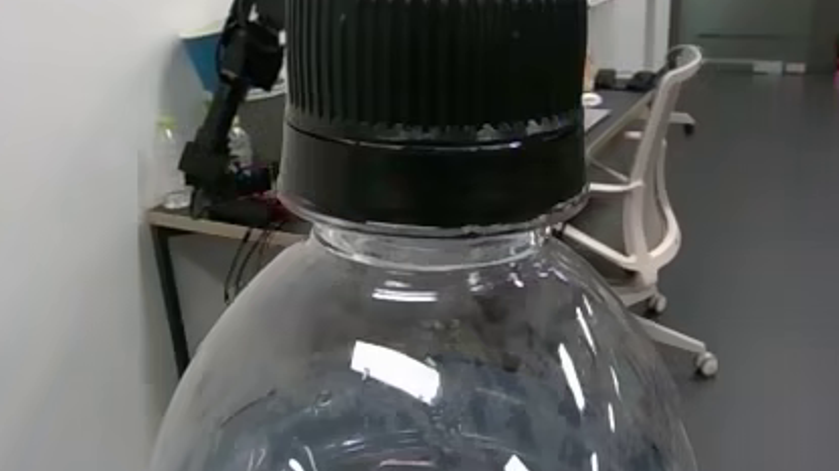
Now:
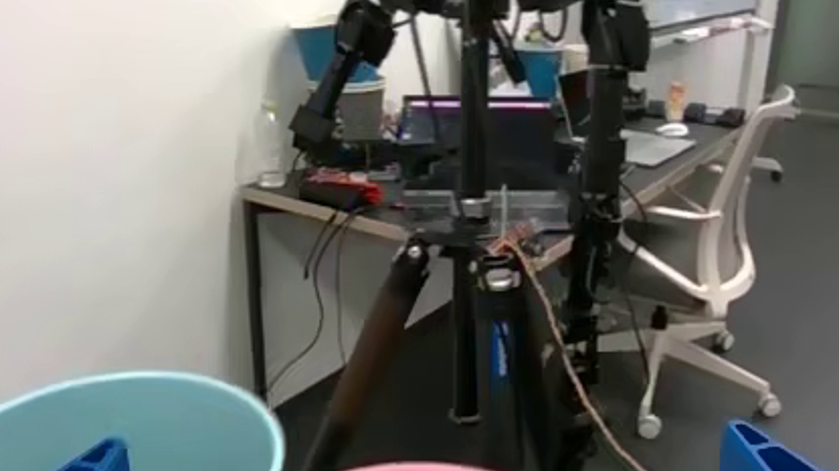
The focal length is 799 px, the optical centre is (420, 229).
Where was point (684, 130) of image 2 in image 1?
[597, 99]
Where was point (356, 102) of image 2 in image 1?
[260, 110]
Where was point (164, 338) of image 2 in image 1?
[82, 382]
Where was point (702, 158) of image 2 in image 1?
[619, 126]
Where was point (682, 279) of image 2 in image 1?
[611, 253]
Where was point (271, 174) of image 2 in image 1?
[177, 195]
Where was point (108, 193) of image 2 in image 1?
out of view
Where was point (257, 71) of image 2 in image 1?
[149, 87]
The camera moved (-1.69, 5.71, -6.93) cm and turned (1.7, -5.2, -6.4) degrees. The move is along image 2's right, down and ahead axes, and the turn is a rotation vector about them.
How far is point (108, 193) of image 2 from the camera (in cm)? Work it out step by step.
Match in image 1: out of view, so can't triangulate
Depth ~ 163.6 cm
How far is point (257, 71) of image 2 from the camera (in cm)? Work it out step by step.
Match in image 1: (149, 87)
Lens distortion: small
With the camera's turn undone = (149, 87) rotated by (-1.7, 5.2, 6.4) degrees = (244, 90)
Disparity in y = 90 - 71 = 19 px
Pixels from centre = 90 - 229 = -139 px
Depth = (focal length * move down - pixels from centre * move ahead) / disparity = (799 * 5.71 - (-139) * (-6.93)) / 19 = (4562.29 - 963.27) / 19 = 3599.02 / 19 = 189.4 cm
